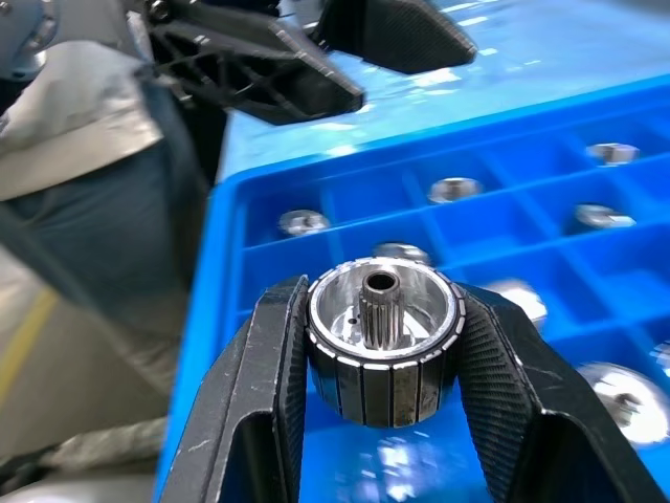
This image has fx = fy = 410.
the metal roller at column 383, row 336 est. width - 2.8 cm.
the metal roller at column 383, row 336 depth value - 8.3 cm.
